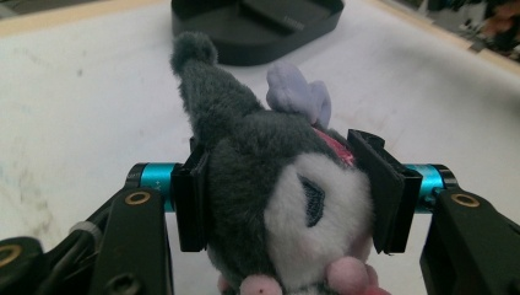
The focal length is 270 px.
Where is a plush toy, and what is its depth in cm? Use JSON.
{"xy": [287, 189], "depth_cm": 8.3}
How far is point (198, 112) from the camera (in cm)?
10.1
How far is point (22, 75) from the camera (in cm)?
23.8
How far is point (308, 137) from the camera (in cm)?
9.3
